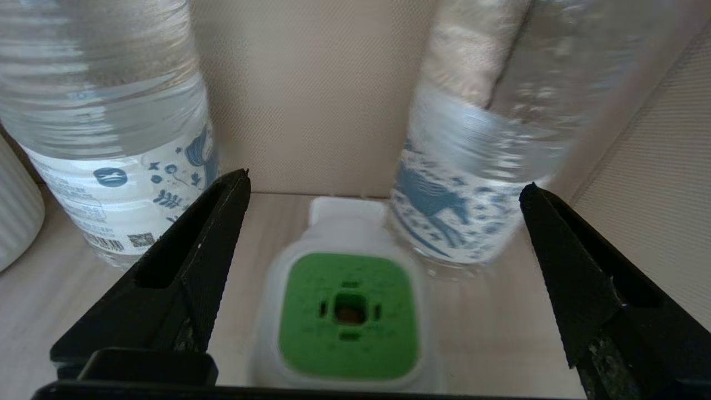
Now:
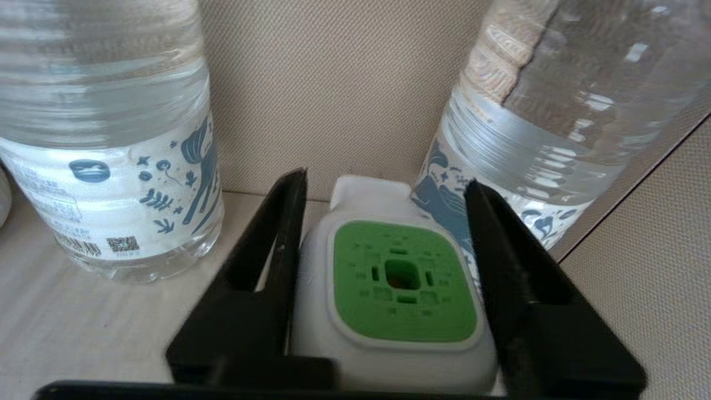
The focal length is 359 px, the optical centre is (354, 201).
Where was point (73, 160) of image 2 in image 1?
[96, 169]
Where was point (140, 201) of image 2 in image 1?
[153, 201]
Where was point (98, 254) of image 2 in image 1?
[121, 250]
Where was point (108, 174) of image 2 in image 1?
[125, 179]
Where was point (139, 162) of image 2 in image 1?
[150, 167]
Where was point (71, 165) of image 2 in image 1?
[95, 173]
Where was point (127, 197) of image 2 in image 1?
[143, 198]
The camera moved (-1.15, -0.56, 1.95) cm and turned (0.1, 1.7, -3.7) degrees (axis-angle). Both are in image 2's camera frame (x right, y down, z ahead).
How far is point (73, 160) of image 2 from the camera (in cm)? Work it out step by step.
In image 1: (96, 169)
Lens distortion: small
Corrected for the turn = (96, 169) rotated by (-0.1, -1.7, 3.7) degrees = (82, 152)
Disparity in x = 82 − 73 = 9 px, too small to triangulate
Depth by eye ≈ 10.9 cm
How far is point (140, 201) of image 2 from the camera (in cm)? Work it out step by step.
In image 1: (153, 201)
Lens distortion: small
Corrected for the turn = (153, 201) rotated by (-0.1, -1.7, 3.7) degrees = (139, 188)
Disparity in y = 188 − 201 = -13 px
Pixels from centre = 188 − 201 = -13 px
Depth = (focal length × move down − pixels from centre × move ahead) / disparity = (359 × (-0.56) − (-13) × 1.95) / (-13) = (-201.04 − (-25.35)) / (-13) = -175.69 / (-13) = 13.5 cm
